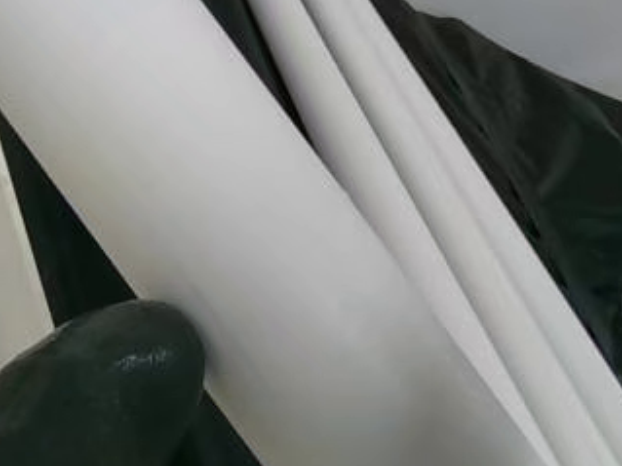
Prompt: Say whether the surface at 49,26 sits closer to the lens than the surface at 129,416 does.
Response: Nope

Prompt: What is the distance between the leg at pixel 242,244 and the surface at 129,416, measured point to point? (in cm) Leave out the unit.
Response: 2.9

Prompt: Range to the leg at pixel 242,244? (in cm) Leave out the unit.
Response: 10.0

Prompt: How far is the surface at 158,400 from where the picture was taken? (in cm) Leave out the unit.
Response: 8.5

Prompt: Depth reading at the surface at 43,437? (in cm) Leave out the unit.
Response: 6.6

